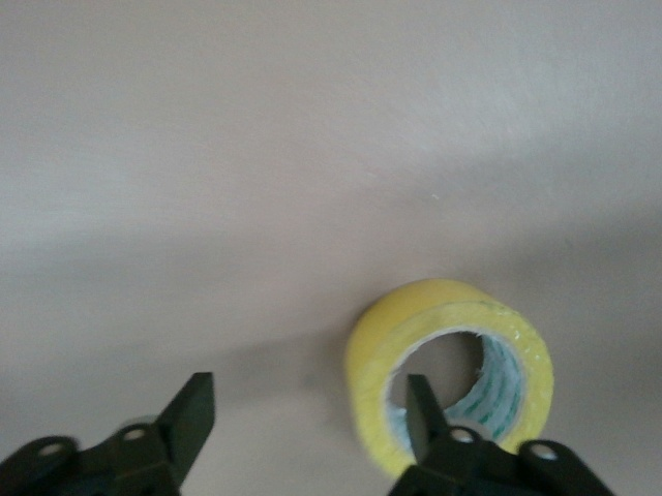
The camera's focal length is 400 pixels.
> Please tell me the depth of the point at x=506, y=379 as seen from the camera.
0.229 m
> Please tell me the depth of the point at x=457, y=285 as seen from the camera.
0.237 m
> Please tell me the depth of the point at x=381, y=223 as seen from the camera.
0.240 m
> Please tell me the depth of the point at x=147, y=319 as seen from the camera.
0.239 m
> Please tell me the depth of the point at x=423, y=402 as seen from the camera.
0.130 m
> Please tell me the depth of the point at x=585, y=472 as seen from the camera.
0.094 m
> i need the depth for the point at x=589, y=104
0.238 m
